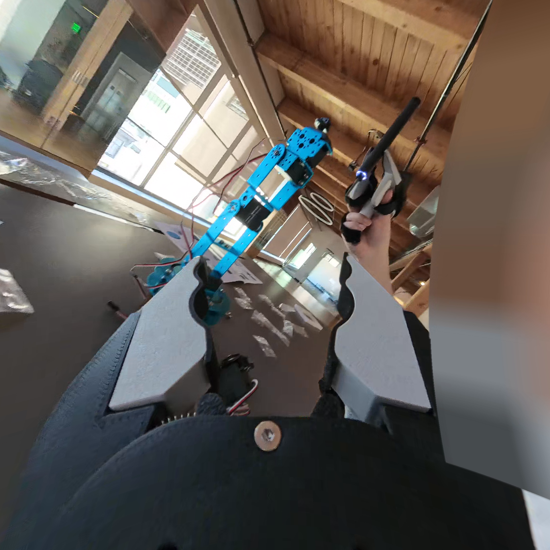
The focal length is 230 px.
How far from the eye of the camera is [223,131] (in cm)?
443.9

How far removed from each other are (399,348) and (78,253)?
42.2cm

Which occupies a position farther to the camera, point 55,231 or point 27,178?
point 27,178

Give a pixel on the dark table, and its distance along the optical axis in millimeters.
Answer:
(74, 267), 306 millimeters

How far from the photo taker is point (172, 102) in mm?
3440

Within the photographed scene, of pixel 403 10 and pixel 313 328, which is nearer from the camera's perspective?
pixel 313 328

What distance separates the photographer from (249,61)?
3530 mm

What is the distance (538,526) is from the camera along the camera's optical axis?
22.4 cm

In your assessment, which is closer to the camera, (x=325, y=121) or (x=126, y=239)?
(x=325, y=121)

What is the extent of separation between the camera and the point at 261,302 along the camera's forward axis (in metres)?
0.753

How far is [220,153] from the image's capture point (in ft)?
15.583

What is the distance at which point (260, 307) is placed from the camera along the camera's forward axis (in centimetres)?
71.0

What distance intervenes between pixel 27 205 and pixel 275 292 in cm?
81.7

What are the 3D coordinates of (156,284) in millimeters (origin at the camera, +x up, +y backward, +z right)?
(-13, -312, -160)

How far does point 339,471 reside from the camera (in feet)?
0.147

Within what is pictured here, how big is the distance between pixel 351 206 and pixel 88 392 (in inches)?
17.30

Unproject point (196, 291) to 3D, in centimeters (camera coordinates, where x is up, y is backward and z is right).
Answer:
(-0.7, -10.0, -3.4)

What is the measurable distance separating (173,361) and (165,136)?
15.204ft
